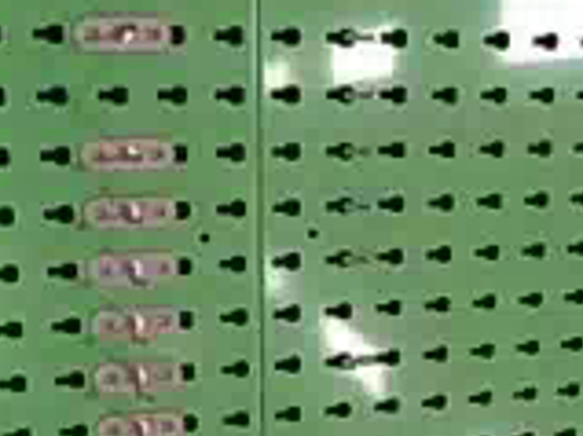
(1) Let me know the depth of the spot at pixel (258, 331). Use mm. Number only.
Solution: 731
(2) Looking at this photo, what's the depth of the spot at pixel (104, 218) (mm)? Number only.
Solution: 686
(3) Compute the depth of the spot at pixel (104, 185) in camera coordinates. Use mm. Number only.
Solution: 684
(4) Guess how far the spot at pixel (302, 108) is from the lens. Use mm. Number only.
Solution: 713
